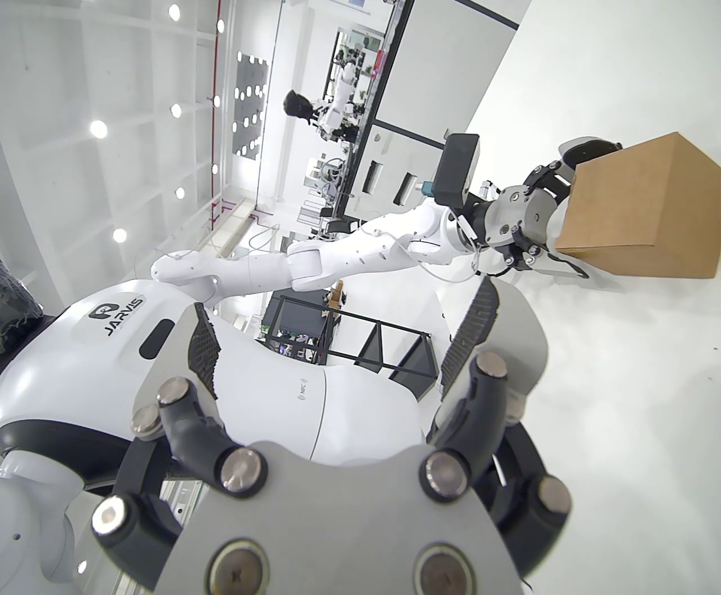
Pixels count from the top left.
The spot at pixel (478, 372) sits 7.6 centimetres from the camera.
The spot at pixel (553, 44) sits 40.4 centimetres from the camera.
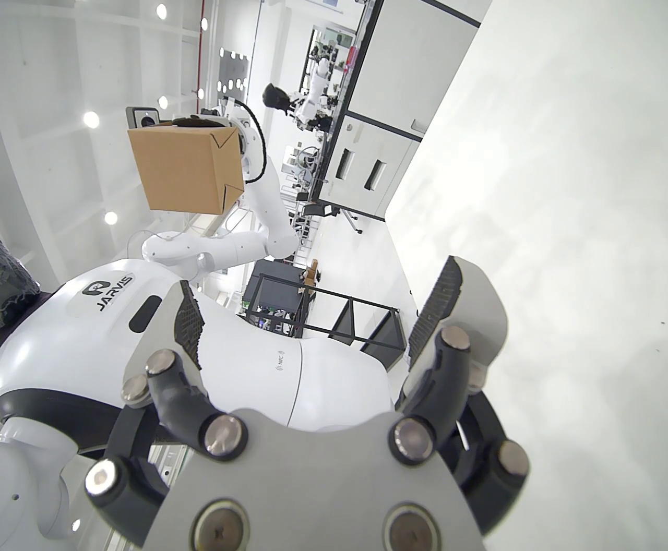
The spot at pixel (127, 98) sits 445.2 centimetres from the camera.
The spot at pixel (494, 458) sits 6.1 centimetres from the camera.
